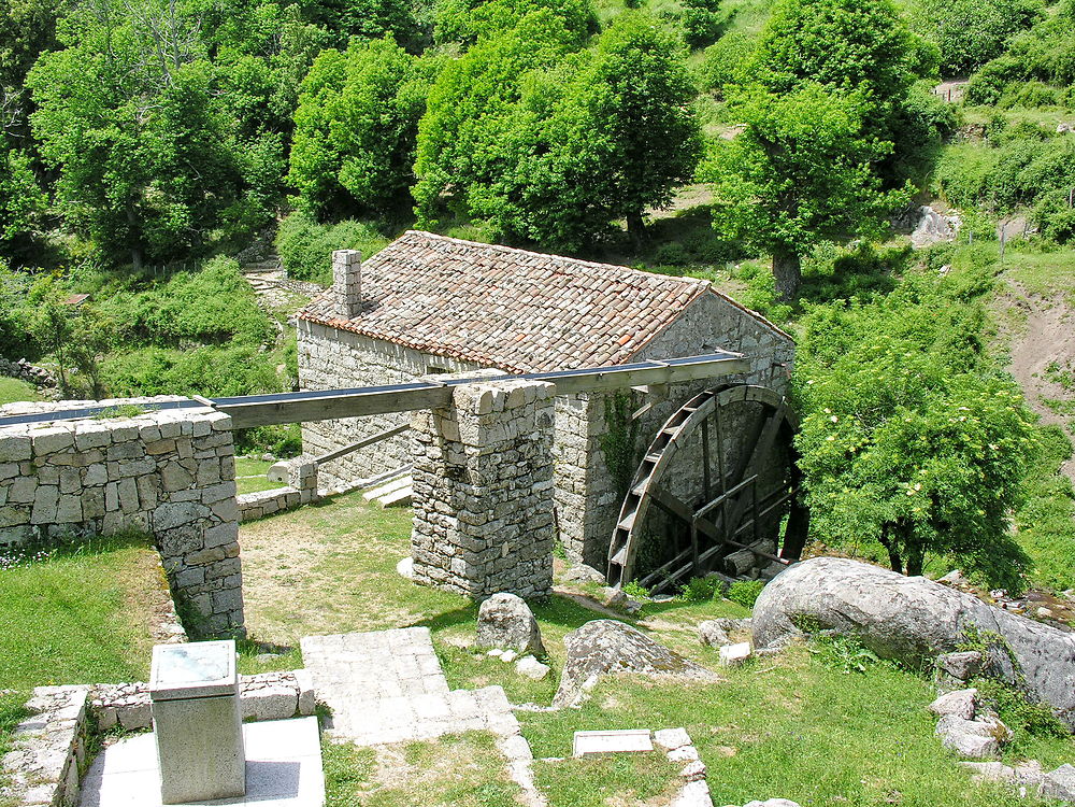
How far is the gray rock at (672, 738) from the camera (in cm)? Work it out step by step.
Opposite edges: (653, 741), (689, 736)
Actual span ≈ 27.7 cm
Apparent span = sqrt((689 - 653)^2 + (741 - 736)^2) = 36 px
Focal length ≈ 1020 px
Distance from the camera = focal length * actual span / apparent span = 1020 * 27.7 / 36 = 784.8 cm
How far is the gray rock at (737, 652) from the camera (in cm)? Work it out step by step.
Opposite edges: (719, 656), (752, 652)
Actual span ≈ 33.6 cm
Apparent span = sqrt((752 - 719)^2 + (656 - 652)^2) = 33 px
Distance from the camera = focal length * actual span / apparent span = 1020 * 33.6 / 33 = 1038.5 cm
